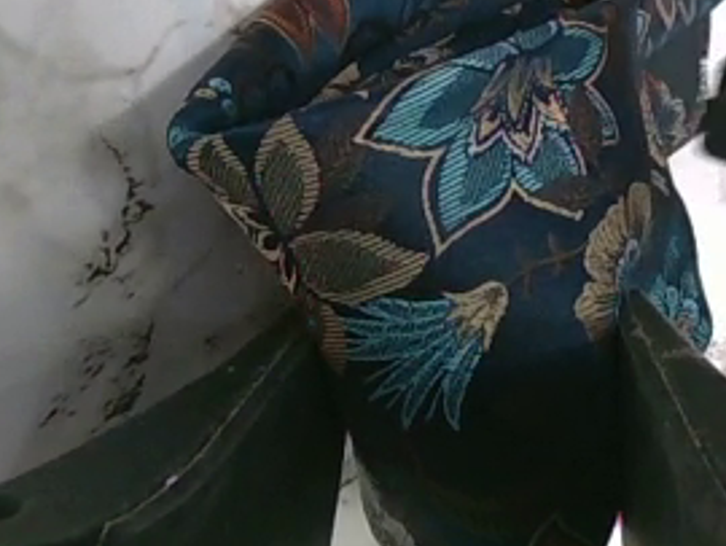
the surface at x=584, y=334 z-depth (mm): 121
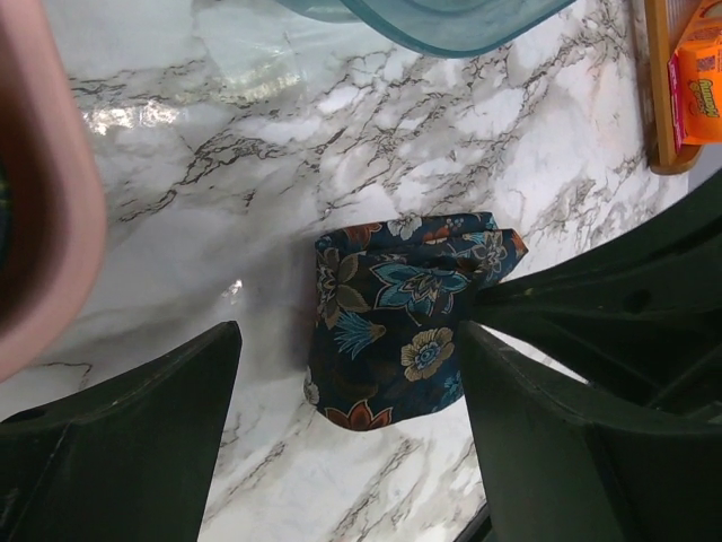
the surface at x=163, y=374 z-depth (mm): 98
